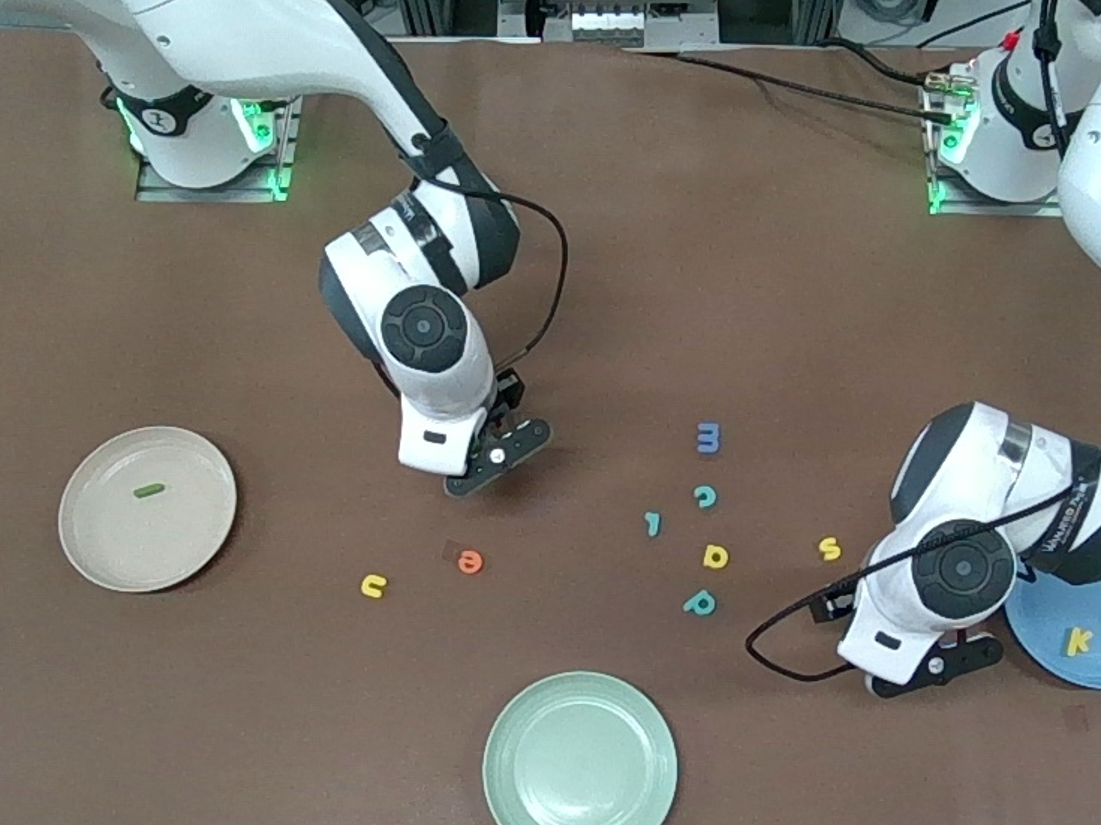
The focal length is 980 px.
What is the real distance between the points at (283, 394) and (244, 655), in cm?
31.7
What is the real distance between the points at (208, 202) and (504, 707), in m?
0.769
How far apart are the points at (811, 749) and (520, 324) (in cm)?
60.9
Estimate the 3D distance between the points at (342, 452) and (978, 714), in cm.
77.3
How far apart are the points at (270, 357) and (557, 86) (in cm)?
53.1
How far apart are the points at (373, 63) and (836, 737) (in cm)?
77.6
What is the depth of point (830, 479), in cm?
114.1
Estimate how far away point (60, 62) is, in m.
1.334
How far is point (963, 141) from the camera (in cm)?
122.9
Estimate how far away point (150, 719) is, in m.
1.048
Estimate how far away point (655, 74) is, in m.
1.312
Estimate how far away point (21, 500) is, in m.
1.131
